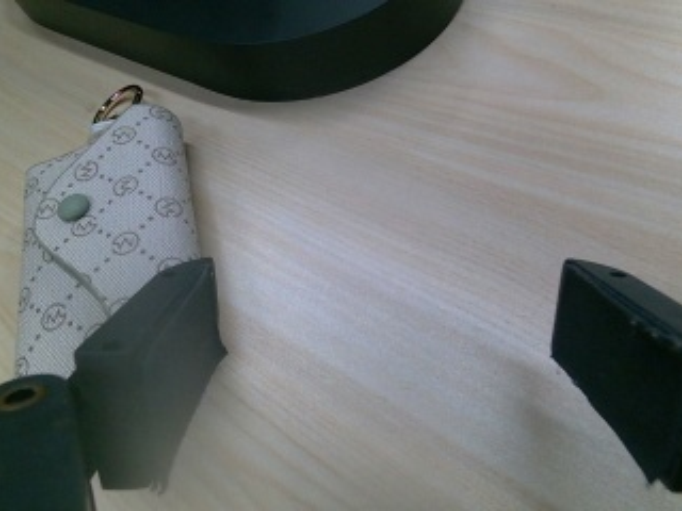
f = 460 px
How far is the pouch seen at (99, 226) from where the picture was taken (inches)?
About 5.9 in from the camera.
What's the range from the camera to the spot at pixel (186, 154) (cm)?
Roughly 19.4 cm.
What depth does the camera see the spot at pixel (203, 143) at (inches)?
7.7 in from the camera.
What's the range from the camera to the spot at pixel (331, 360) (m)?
Estimated at 0.141 m.
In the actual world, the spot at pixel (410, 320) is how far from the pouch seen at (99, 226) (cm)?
Roughly 10.3 cm.
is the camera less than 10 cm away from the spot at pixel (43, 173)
No.
